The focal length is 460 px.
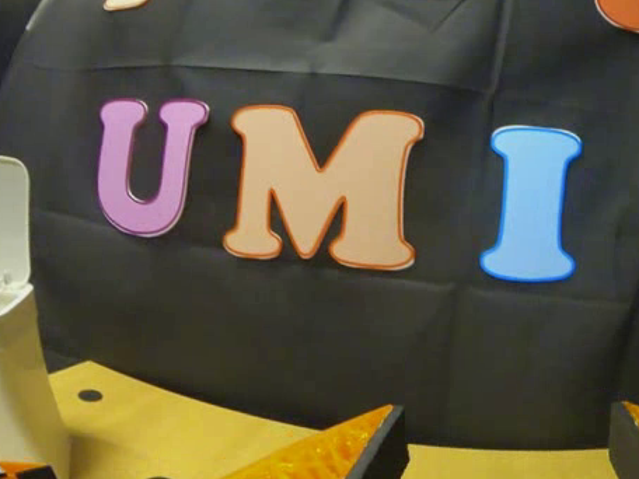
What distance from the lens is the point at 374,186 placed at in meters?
0.79

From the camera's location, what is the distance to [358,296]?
79.5 centimetres

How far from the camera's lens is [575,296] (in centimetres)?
69.5

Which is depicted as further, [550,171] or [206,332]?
[206,332]

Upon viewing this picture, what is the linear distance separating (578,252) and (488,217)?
0.572 feet

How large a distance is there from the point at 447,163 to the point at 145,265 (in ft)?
2.10

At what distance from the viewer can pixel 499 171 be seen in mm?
737

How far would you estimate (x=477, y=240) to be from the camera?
29.20 inches

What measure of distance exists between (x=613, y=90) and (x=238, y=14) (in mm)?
788

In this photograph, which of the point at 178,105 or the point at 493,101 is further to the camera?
the point at 178,105

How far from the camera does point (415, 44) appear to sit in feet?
2.60

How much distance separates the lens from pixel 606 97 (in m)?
0.70

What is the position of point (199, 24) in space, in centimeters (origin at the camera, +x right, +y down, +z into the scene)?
(-31.2, -51.1, 89.9)

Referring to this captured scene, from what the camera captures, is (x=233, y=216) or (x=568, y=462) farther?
(x=233, y=216)

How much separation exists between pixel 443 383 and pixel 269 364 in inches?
12.79

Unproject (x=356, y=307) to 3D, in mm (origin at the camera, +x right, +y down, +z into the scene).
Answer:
(62, 131, 796)

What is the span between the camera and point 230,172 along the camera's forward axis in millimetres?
865

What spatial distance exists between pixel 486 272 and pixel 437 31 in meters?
0.52

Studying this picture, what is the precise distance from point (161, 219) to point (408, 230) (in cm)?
49.5

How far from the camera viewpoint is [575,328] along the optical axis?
2.270ft

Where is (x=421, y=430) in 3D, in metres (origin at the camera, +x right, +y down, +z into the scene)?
(0.160, 0.396, 0.767)
